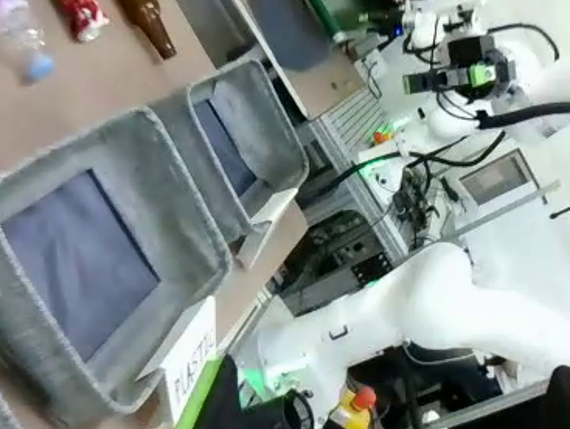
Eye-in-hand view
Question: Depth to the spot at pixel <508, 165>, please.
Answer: 8.3 ft

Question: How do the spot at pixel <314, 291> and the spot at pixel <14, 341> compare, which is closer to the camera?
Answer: the spot at pixel <14, 341>

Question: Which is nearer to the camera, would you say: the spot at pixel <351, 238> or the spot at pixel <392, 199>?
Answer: the spot at pixel <392, 199>

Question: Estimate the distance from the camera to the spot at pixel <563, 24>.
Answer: 9.0 ft

